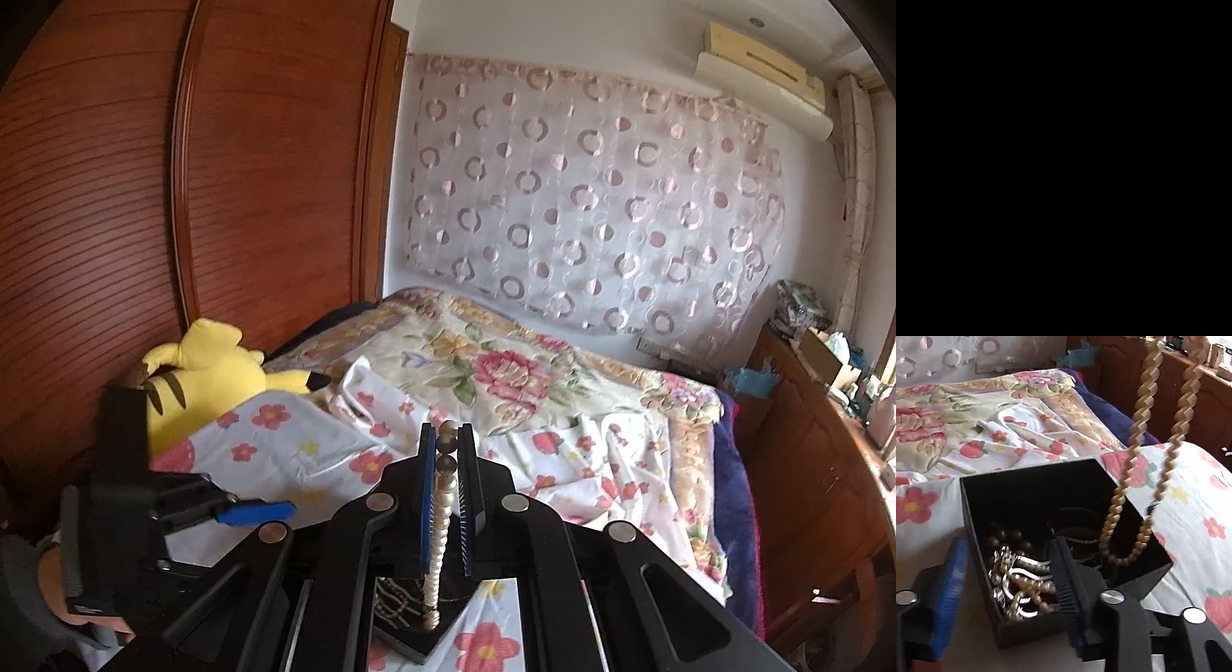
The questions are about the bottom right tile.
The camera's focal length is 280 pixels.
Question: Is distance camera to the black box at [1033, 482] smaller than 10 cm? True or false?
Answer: False

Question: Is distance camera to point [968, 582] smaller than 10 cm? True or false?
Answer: False

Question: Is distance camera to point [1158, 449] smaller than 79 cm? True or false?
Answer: True

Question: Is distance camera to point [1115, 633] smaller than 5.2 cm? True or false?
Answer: False

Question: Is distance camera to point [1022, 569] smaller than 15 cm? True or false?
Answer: False

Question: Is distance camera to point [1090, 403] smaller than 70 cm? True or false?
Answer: False

